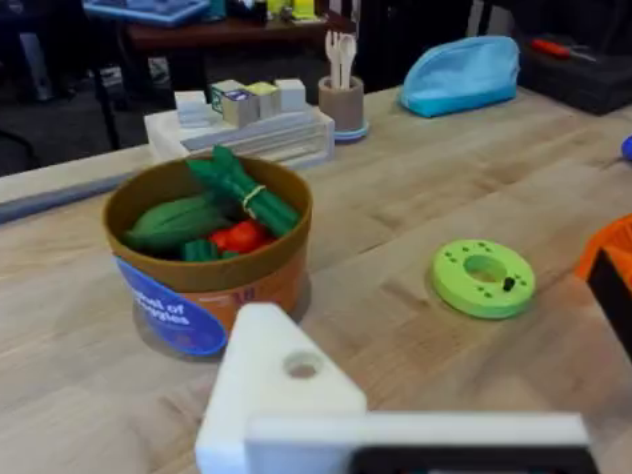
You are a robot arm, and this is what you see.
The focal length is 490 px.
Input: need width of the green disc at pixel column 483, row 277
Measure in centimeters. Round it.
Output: 9 cm wide.
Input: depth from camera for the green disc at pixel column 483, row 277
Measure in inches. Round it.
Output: Approximately 17 in.
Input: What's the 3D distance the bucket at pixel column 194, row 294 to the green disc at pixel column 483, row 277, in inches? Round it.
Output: That's roughly 10 in.
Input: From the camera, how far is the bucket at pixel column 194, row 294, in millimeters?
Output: It's about 295 mm away.
